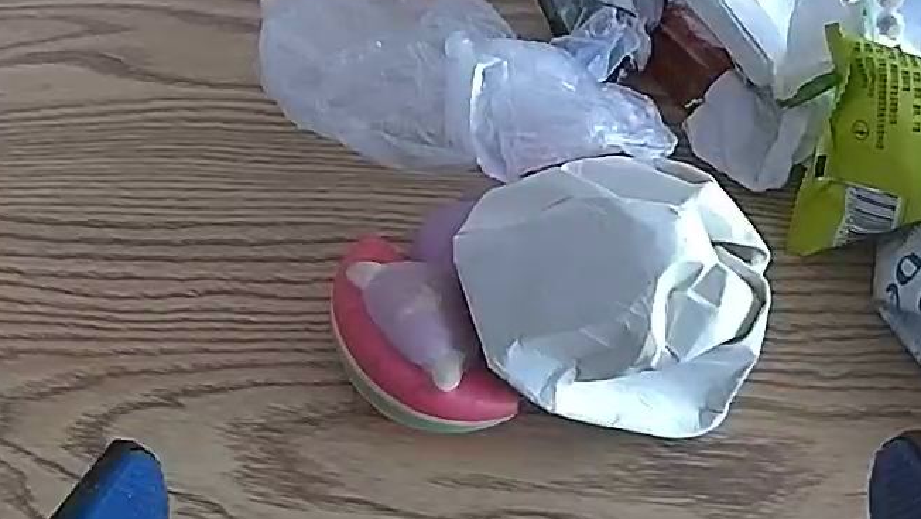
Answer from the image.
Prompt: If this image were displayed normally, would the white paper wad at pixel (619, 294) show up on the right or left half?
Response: Right

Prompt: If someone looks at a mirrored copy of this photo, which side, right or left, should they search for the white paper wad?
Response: Left

